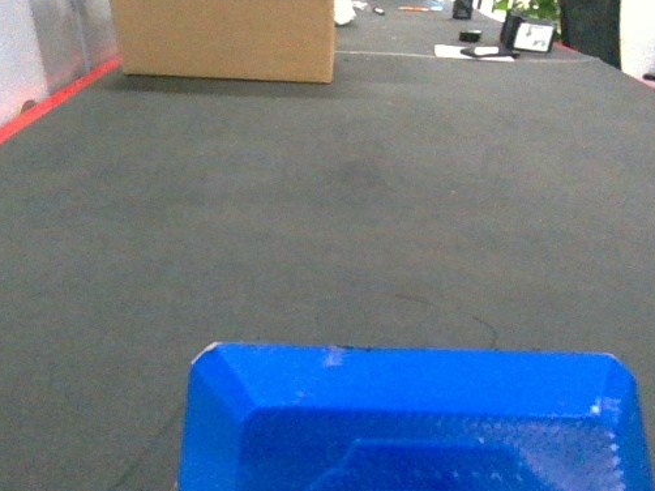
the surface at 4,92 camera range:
89.2 centimeters.
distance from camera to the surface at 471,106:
106.6 centimeters.
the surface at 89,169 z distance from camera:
72.9 centimeters.
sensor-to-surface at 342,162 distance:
77.8 centimeters.
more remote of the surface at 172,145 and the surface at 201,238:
The surface at 172,145.
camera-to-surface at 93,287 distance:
49.2 centimeters.
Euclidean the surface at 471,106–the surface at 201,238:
70.4 centimeters.
